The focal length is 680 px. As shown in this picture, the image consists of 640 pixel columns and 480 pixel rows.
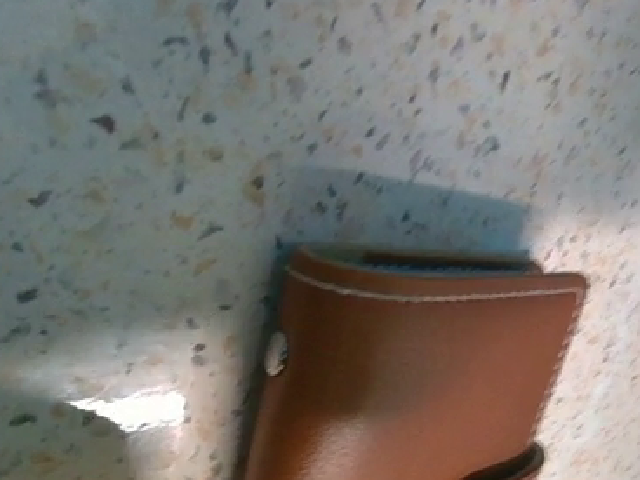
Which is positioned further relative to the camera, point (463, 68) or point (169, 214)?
point (463, 68)

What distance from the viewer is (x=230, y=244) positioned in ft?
0.313

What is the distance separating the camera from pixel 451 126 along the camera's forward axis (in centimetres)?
11.9

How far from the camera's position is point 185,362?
9.6 cm

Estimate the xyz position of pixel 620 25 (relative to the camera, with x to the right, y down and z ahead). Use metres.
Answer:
(0.066, -0.047, 0.147)

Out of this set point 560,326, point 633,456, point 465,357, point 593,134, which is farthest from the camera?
point 633,456

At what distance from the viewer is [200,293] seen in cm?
9.5

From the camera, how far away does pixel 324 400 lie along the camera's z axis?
0.095 meters

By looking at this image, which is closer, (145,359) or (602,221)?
(145,359)

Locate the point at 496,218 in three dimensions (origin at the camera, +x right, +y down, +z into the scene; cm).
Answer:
(3.6, -0.4, 13.7)

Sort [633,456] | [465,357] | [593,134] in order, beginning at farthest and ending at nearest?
[633,456] → [593,134] → [465,357]

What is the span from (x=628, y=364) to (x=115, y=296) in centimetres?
18.0

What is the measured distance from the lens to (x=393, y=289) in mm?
95

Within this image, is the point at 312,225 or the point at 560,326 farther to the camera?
the point at 560,326

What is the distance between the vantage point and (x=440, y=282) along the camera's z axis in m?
0.101

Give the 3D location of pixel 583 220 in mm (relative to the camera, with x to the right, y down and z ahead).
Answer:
(64, -5, 162)

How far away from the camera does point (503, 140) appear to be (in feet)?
0.429

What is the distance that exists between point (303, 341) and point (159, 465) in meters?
0.029

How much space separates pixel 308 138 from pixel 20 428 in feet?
0.176

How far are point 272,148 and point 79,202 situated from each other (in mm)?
28

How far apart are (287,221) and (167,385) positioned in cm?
2.9

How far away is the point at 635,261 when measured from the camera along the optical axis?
0.190m

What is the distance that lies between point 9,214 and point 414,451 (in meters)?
0.070
